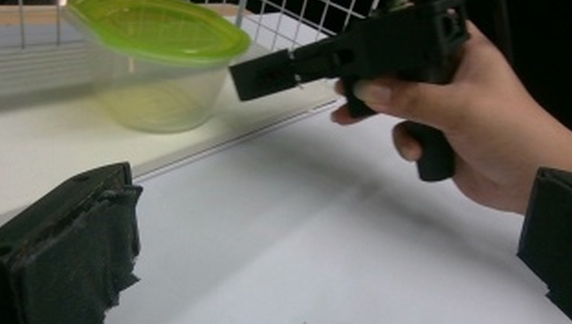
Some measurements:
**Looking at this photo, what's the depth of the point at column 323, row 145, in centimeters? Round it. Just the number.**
34

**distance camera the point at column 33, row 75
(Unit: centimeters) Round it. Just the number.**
27

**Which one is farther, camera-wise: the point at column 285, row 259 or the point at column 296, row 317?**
point at column 285, row 259

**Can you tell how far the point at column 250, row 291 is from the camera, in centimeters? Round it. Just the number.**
20

